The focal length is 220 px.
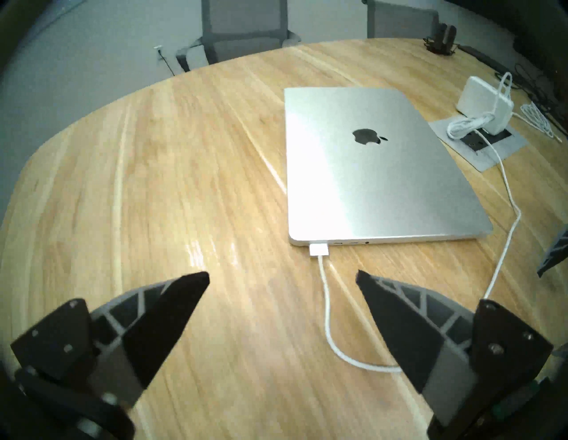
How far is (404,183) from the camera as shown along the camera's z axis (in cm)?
23.3

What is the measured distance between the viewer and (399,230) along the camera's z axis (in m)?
0.199

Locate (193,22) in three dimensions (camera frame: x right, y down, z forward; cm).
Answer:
(-77.2, -169.5, 154.3)

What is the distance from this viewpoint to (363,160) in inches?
10.04

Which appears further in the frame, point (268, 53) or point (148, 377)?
point (268, 53)

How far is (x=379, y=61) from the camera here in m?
0.507

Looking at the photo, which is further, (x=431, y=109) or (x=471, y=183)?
(x=431, y=109)

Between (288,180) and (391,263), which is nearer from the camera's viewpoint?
(391,263)

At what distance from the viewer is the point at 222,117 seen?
1.159 feet

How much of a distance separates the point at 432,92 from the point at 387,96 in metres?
0.163

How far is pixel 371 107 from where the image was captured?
0.324 meters

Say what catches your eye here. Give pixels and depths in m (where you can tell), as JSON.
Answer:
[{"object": "white power brick", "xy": [483, 102], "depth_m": 0.292}, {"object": "white charging cable", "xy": [328, 310]}]

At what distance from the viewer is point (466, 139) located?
30.5cm

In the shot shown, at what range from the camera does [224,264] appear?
0.203 meters

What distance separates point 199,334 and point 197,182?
0.578ft

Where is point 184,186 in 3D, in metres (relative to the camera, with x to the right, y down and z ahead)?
(-0.124, -0.041, 0.265)

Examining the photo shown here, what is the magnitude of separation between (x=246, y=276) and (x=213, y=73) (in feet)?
1.656

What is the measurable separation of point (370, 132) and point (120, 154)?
1.256 ft
